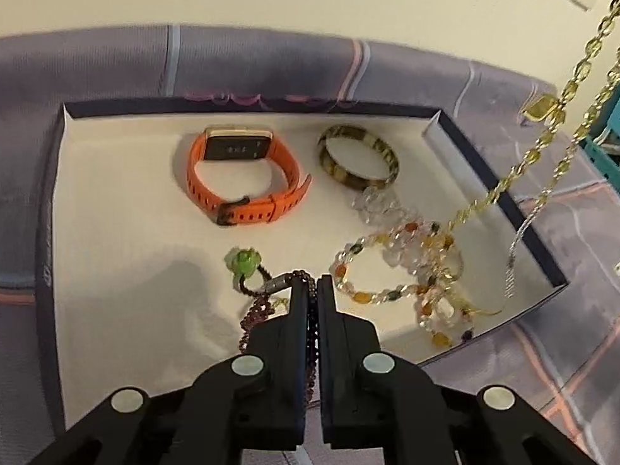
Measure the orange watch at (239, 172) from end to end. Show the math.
True span ≈ 6.7 cm
Opposite edges: (203, 132), (279, 217)
Span in the image = √((279 - 203)² + (217 - 132)²) = 114 px
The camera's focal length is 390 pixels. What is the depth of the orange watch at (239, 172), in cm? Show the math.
Depth = focal length × true span / span in the image = 390 × 6.7 / 114 = 22.9 cm
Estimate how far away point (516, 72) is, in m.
0.484
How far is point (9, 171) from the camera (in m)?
0.180
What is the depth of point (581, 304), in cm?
25.1
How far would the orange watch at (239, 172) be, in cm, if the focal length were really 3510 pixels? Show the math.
Depth = focal length × true span / span in the image = 3510 × 6.7 / 114 = 206.3 cm
